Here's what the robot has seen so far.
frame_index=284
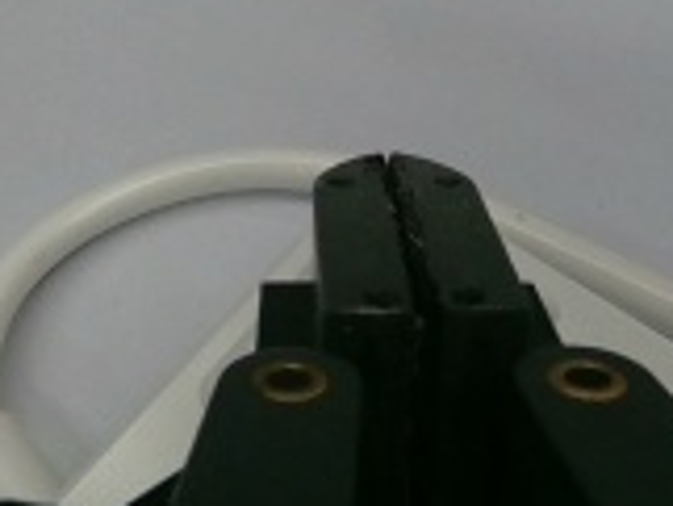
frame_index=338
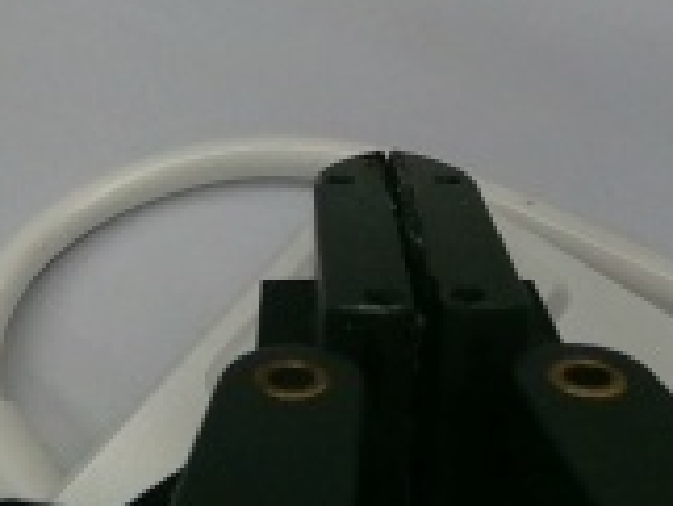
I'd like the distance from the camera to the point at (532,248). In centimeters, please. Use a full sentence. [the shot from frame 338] Relative to the camera, the point at (532,248) sits at a depth of 9.8 cm.
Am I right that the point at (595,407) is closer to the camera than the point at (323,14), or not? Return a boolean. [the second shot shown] True
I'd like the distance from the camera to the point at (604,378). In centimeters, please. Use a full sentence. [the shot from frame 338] Seen from the camera, the point at (604,378) lies at a depth of 7.2 cm.
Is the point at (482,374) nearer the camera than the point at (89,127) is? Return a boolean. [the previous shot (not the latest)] True
